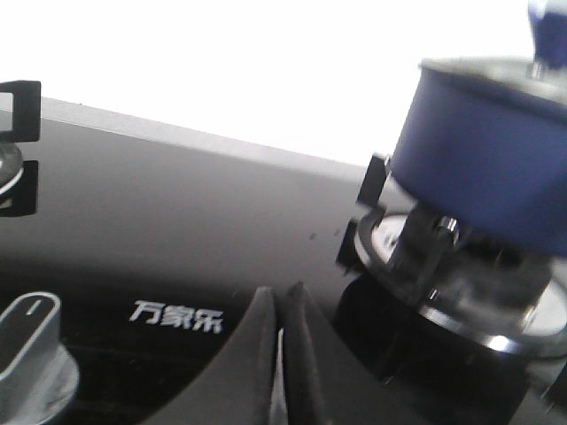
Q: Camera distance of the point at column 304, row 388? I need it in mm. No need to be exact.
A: Approx. 72 mm.
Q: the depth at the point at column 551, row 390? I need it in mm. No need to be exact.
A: Approx. 256 mm.
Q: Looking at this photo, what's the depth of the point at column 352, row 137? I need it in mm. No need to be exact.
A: Approx. 585 mm.
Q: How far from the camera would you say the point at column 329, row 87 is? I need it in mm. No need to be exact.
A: Approx. 553 mm.
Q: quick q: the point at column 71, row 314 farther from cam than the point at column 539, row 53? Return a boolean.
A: False
